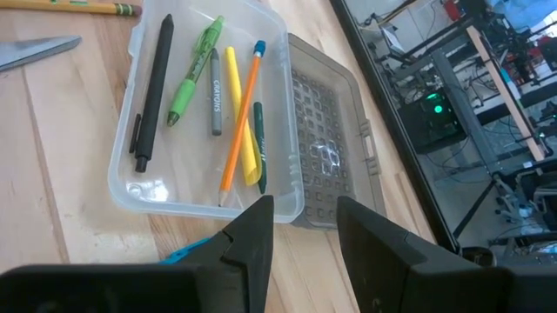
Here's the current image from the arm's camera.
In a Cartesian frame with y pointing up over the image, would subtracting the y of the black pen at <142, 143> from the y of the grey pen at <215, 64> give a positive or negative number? Positive
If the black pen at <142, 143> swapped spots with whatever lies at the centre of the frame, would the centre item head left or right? Left
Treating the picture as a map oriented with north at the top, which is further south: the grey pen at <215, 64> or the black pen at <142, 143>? The black pen
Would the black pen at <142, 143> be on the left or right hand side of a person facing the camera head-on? Right
